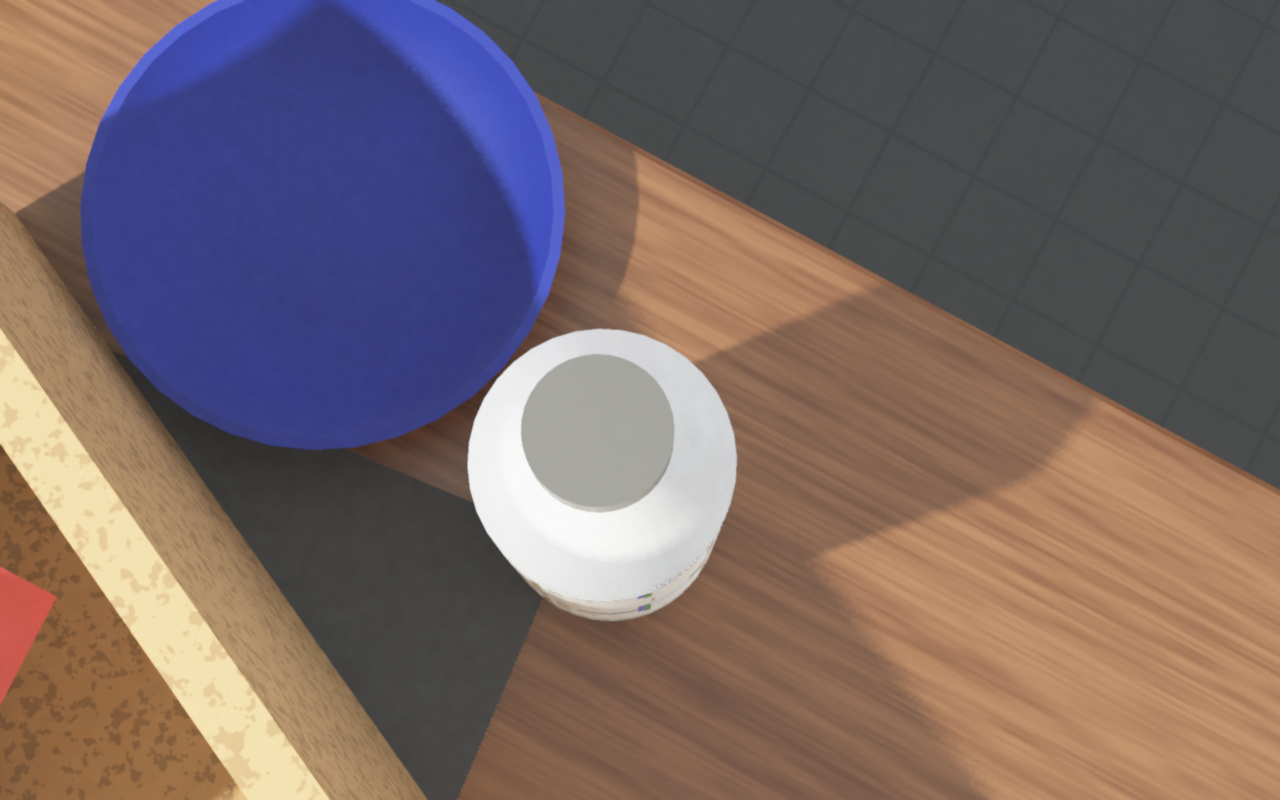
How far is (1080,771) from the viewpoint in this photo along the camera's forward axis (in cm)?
63.6

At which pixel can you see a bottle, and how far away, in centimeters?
(603, 471), 45.8 centimeters

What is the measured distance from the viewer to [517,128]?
0.638 meters

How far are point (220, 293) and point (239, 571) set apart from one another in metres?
0.098

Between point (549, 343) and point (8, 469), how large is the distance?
200 mm

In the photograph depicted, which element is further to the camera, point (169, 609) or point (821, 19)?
point (821, 19)

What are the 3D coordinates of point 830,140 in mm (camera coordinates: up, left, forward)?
(154, -113, 1404)

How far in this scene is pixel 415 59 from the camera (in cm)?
64.7

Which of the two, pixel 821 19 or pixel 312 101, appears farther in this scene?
pixel 821 19

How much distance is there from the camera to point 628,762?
2.088ft

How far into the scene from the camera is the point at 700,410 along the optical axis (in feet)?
1.649

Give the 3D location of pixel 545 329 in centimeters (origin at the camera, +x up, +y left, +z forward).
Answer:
(1.9, 2.6, 65.2)

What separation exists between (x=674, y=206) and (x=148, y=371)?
0.494 ft

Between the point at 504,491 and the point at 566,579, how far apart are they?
0.025 meters

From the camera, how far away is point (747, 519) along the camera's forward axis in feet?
2.117

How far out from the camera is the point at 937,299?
1391 mm

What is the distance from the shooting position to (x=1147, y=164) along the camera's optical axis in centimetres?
140.2

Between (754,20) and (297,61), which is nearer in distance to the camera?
(297,61)
